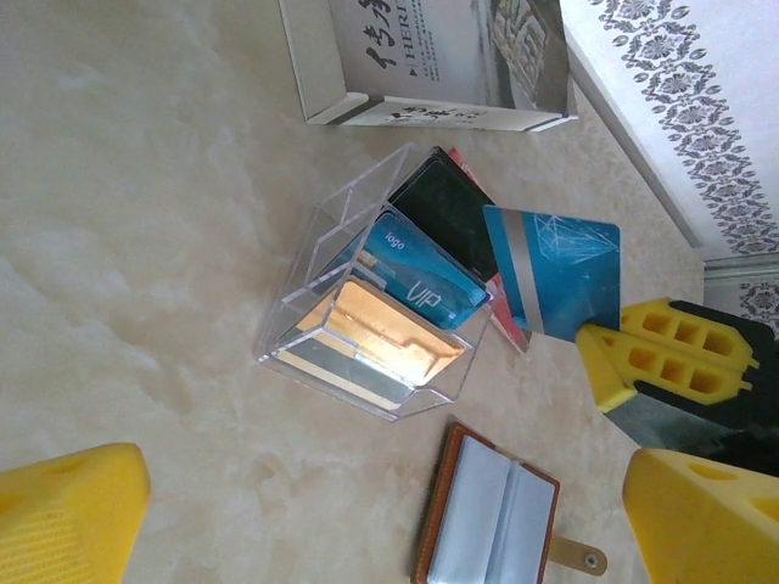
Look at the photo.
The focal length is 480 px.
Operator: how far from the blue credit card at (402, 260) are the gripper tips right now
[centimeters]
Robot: 15.8 cm from the fingertips.
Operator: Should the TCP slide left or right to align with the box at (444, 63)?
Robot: Going by the photo, right.
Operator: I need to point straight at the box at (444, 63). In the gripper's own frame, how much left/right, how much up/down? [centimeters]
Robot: It's 3.7 cm right and 7.2 cm up.
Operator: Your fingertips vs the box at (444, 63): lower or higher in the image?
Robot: In the image, the fingertips appear lower than the box at (444, 63).
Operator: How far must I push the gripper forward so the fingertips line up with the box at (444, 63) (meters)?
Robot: Around 0.260 m forward.
